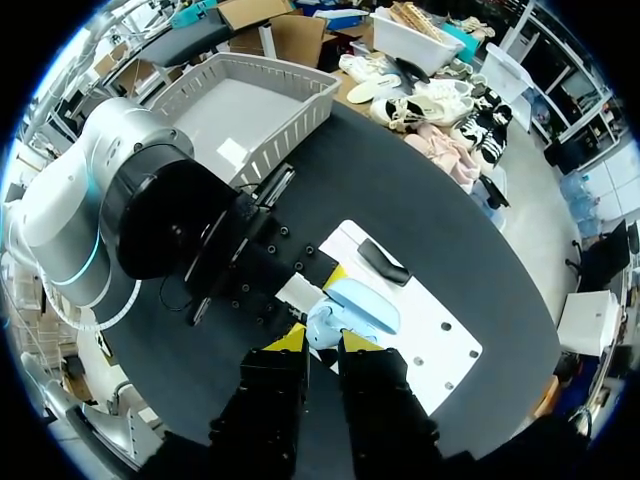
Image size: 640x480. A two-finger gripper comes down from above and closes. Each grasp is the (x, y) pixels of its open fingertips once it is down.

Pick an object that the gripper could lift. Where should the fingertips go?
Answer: [[373, 286], [389, 244]]

